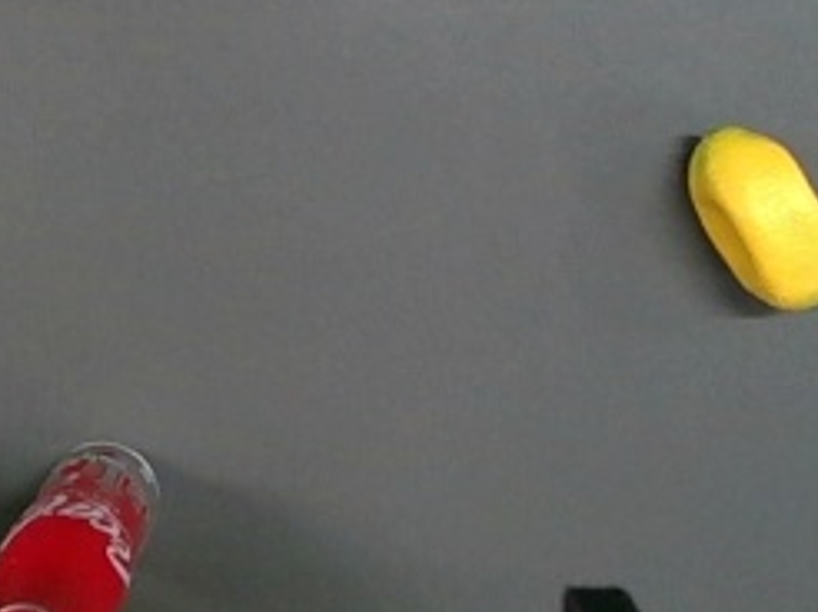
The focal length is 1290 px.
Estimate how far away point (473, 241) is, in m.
0.592
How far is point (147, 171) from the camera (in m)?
0.597
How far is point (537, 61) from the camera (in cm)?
58.6
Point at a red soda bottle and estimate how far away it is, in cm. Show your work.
Pixel: (61, 570)
Endpoints: (1, 544), (120, 603)
Size in pixels = √((120 - 1)² + (603 - 544)²) = 133 px
Actual size ≈ 5.1 cm
Distance from the camera = focal length · actual size / size in pixels = 1290 · 5.1 / 133 = 49.5 cm
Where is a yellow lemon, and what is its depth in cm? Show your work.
Pixel: (773, 231)
Endpoints: (713, 131), (814, 303)
Size in pixels = √((814 - 713)² + (303 - 131)²) = 199 px
Actual size ≈ 8.4 cm
Distance from the camera = focal length · actual size / size in pixels = 1290 · 8.4 / 199 = 54.5 cm
